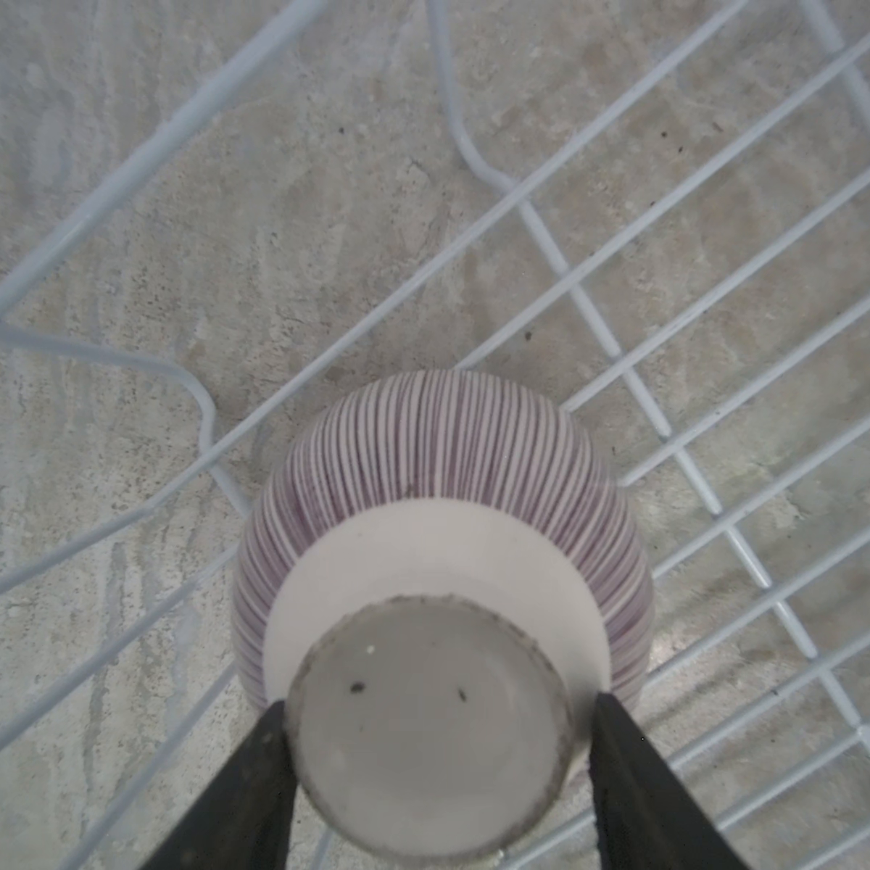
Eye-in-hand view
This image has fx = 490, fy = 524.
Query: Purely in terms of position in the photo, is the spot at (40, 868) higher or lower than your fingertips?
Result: lower
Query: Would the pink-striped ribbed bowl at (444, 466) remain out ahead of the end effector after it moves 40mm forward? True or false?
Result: false
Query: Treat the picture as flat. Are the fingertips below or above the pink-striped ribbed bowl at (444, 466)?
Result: below
